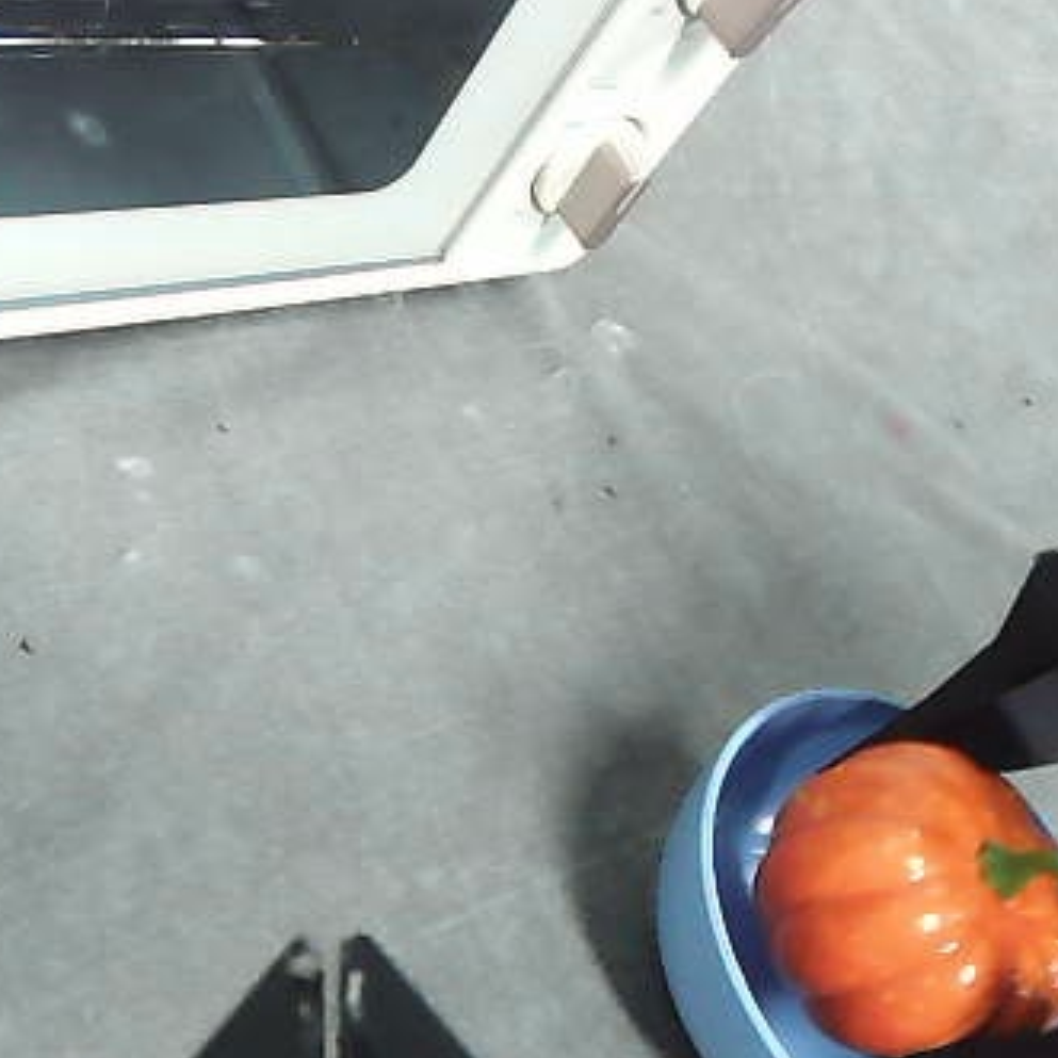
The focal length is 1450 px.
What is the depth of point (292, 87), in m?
0.44
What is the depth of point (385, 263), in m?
0.45
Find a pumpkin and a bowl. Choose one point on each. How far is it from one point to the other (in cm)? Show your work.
Pumpkin: pixel (915, 896), depth ≈ 34.8 cm
Bowl: pixel (730, 982), depth ≈ 35.3 cm
Difference across the image ≈ 4.8 cm
Depth difference = 35.3 − 34.8 = 0.5 cm
Total distance = √(difference across the image² + depth difference²) = √(4.8² + 0.5²) = 4.8 cm
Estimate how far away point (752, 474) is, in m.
0.53
